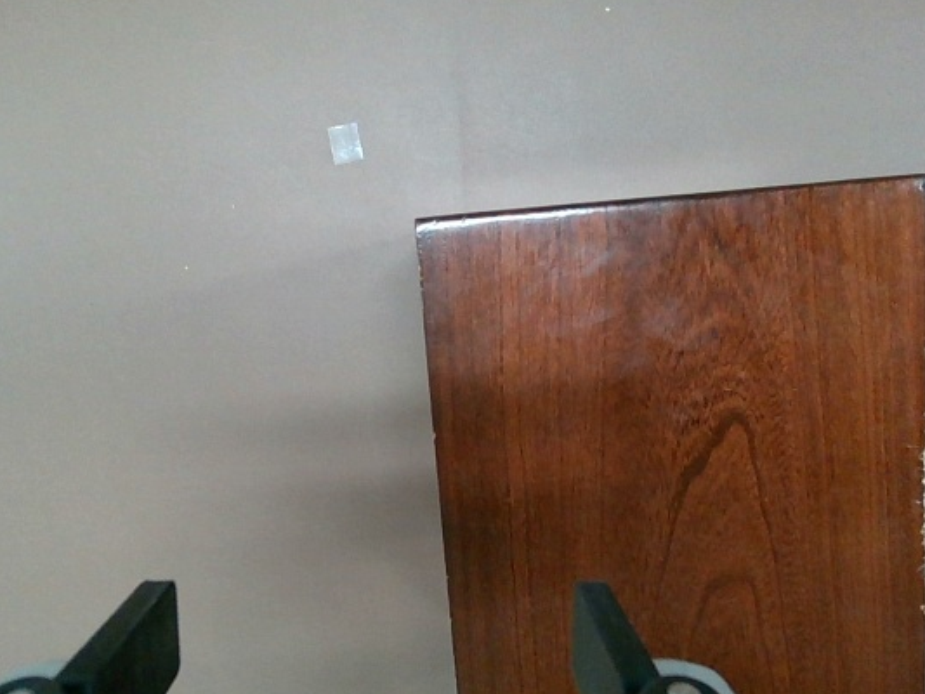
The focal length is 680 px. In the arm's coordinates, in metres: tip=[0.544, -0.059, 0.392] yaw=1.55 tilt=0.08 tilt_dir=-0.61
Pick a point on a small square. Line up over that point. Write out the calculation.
Small square: at (346, 144)
Where the gripper would land: (428, 344)
Gap right in the image ≈ -0.062 m
Gap up in the image ≈ 0.161 m
Image right, in the arm's axes = (cos(yaw), sin(yaw)) = (cos(1.55), sin(1.55)) = (0.021, 1.000)
Image up, in the arm's axes = (-sin(yaw), cos(yaw)) = (-1.000, 0.021)
Move = gap right × image right + gap up × image up = -0.062 × (0.021, 1.000) + 0.161 × (-1.000, 0.021) = (-0.162, -0.059) m
New position = tip + move = (0.544, -0.059) + (-0.162, -0.059) = (0.382, -0.118) m
Distance to move = √((-0.162)² + (-0.059)²) = 0.172 m
Lined up to begin with (within 0.02 m)? 0.172 ≥ 0.02, so no
